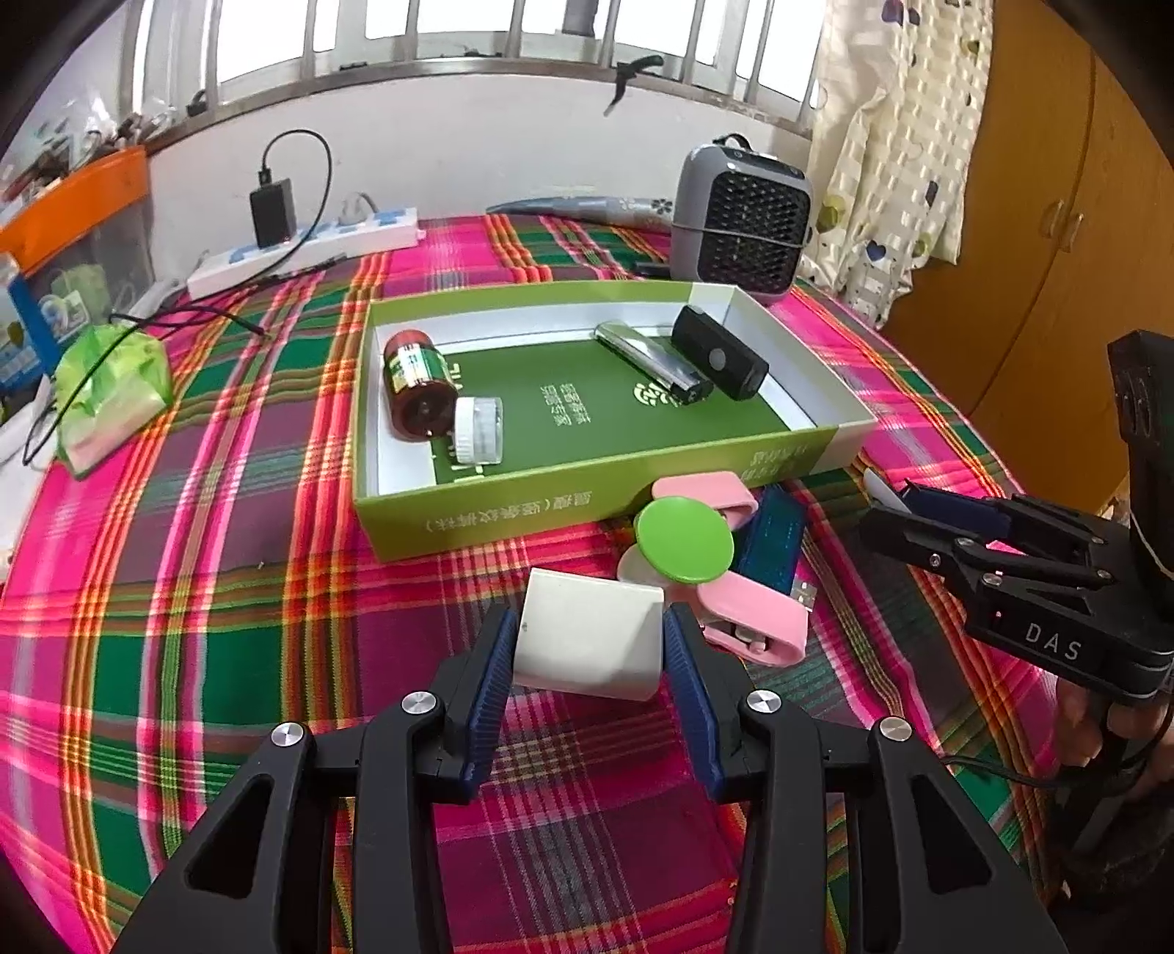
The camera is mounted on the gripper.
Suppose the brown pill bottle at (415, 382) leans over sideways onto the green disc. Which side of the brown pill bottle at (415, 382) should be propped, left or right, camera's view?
Right.
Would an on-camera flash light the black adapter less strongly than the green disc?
Yes.
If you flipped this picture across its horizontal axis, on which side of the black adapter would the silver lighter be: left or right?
Right.
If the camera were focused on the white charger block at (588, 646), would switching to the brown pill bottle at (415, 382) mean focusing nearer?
No.
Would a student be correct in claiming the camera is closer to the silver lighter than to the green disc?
No.
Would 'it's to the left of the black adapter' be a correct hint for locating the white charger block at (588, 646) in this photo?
No.
